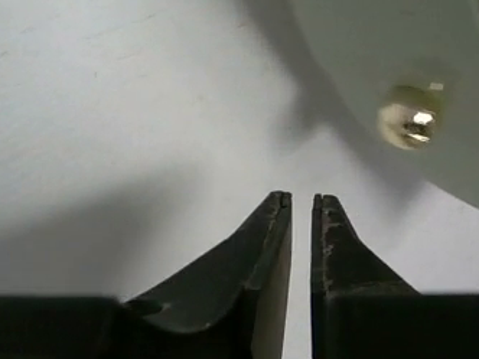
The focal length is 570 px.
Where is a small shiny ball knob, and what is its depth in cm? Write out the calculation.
Location: (409, 114)
Edges: (409, 87), (409, 149)
Apparent span = 149 − 87 = 62 px
Real span ≈ 2.1 cm
Distance from the camera = focal length × real span / apparent span = 570 × 2.1 / 62 = 19.3 cm
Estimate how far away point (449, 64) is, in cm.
17.1
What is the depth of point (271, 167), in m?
0.231
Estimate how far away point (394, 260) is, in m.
0.097
